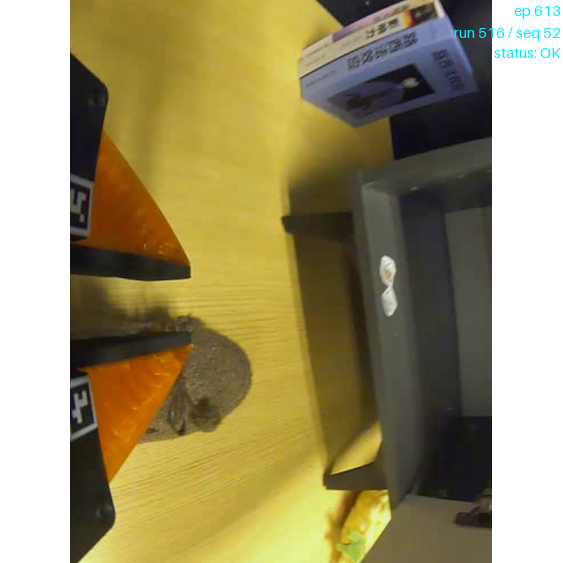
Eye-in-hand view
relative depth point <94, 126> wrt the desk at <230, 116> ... -30.0 centimetres
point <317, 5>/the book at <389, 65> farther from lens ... Point <317, 5>
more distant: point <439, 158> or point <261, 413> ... Point <261, 413>
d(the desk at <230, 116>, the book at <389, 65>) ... 23.7 centimetres
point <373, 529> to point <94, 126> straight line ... 49.4 centimetres
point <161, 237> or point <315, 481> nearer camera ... Point <161, 237>
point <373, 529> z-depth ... 37.8 centimetres
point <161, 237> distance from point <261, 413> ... 27.9 centimetres
